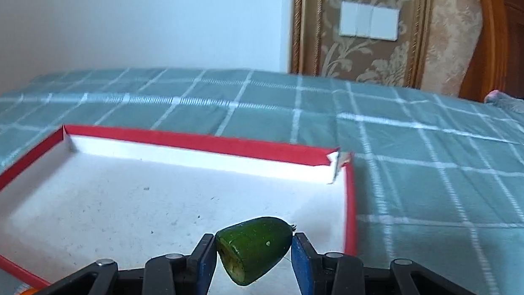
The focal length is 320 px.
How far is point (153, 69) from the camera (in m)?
0.61
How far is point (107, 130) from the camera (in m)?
0.32
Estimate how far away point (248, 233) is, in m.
0.13
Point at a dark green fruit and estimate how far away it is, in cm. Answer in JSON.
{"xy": [252, 245], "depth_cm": 12.6}
